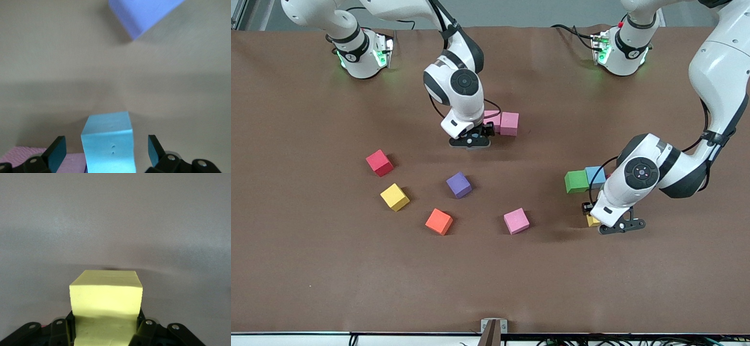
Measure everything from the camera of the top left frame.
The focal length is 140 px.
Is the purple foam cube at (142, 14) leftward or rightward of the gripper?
Right.
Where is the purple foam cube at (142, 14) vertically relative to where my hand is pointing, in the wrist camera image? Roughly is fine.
13 cm up.
